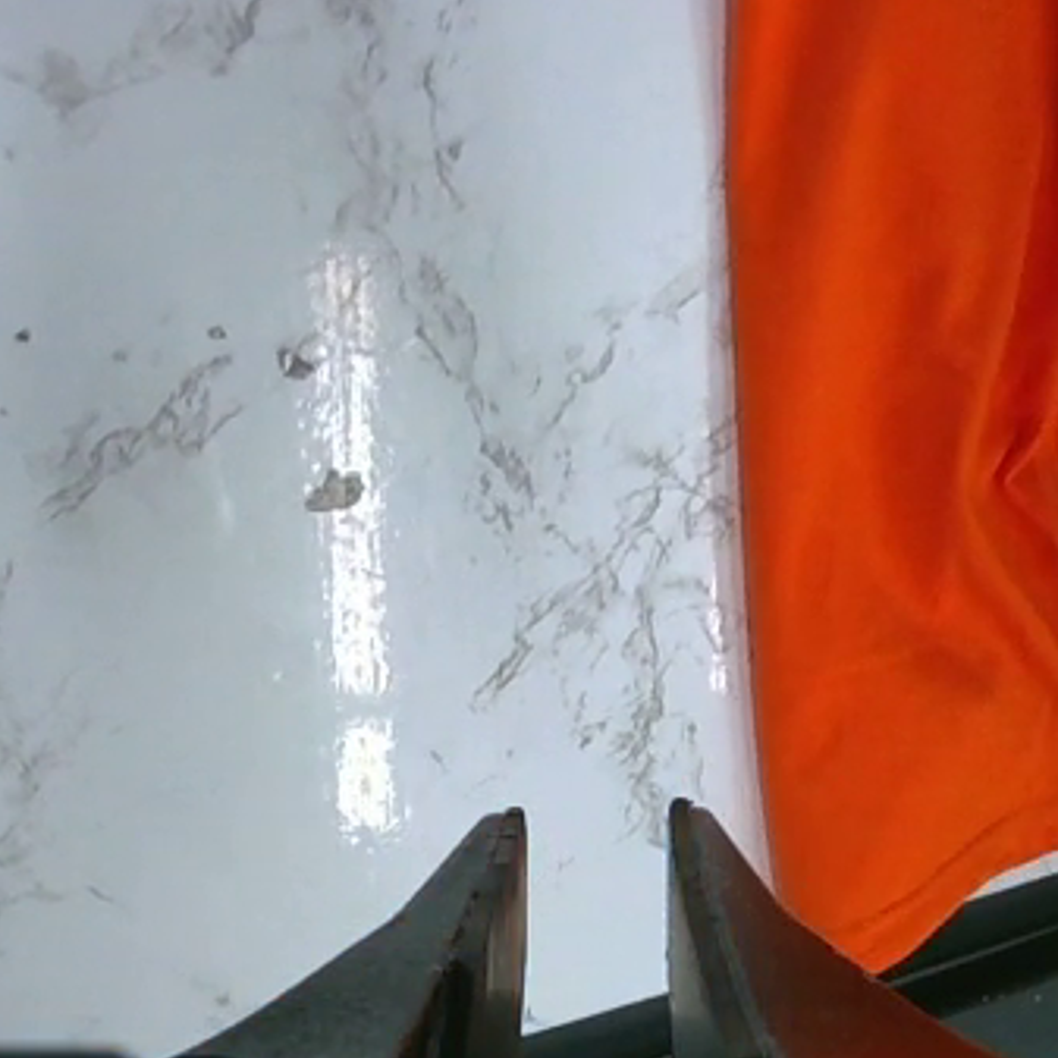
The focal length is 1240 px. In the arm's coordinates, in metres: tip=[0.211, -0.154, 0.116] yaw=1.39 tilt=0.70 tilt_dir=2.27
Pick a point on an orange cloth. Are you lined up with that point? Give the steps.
Orange cloth: at (1015, 139)
Spot straight below the gripper: (332, 604)
Gap right in the image: about 0.154 m
Gap up in the image: about 0.085 m
Image right, in the arm's axes = (cos(yaw), sin(yaw)) = (cos(1.39), sin(1.39)) = (0.180, 0.984)
Image up, in the arm's axes = (-sin(yaw), cos(yaw)) = (-0.984, 0.180)
Move = gap right * image right + gap up * image up = 0.154 * (0.180, 0.984) + 0.085 * (-0.984, 0.180) = (-0.056, 0.167) m
New position = tip + move = (0.211, -0.154) + (-0.056, 0.167) = (0.155, 0.013) m
Distance to move = sqrt((-0.056)^2 + 0.167^2) = 0.176 m
Lined up (within 0.02 m)? 0.176 >= 0.02, so no
